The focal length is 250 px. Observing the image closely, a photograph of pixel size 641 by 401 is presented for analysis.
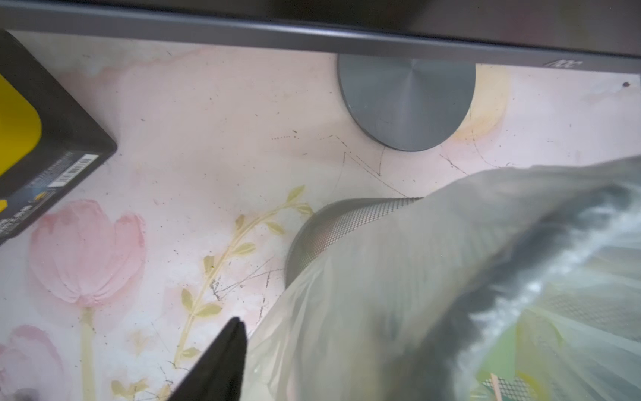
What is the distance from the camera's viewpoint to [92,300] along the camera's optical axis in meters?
0.266

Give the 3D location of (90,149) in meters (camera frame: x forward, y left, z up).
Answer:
(0.213, 0.205, 0.043)

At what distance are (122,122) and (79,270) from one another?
0.155 metres

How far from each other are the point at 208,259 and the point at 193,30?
0.246 m

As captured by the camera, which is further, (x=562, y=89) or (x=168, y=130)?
(x=562, y=89)

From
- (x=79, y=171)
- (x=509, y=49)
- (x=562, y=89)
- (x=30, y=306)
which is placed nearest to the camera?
(x=509, y=49)

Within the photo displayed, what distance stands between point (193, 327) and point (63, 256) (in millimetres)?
153

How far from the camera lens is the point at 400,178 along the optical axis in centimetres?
34.1

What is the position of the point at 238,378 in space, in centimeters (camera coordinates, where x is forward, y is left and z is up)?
(8.8, 2.9, -5.7)

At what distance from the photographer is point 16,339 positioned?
0.252 m

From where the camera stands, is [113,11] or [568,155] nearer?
[113,11]

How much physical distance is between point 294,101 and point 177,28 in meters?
0.211

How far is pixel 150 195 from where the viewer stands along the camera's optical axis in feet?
0.892

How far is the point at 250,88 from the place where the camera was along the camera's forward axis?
11.37 inches

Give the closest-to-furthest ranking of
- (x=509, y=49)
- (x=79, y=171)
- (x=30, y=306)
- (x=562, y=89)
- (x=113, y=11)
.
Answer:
(x=113, y=11) < (x=509, y=49) < (x=79, y=171) < (x=30, y=306) < (x=562, y=89)

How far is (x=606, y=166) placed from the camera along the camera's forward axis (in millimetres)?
88

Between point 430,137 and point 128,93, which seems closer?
point 128,93

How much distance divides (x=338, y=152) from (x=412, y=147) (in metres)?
0.099

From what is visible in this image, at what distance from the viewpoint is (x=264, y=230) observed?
0.306 metres

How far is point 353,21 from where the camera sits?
108mm

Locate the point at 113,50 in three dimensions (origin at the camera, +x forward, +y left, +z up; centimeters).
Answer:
(25.2, 22.2, 15.1)

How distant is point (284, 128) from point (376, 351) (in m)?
0.266

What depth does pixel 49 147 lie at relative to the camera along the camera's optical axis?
14.8 cm
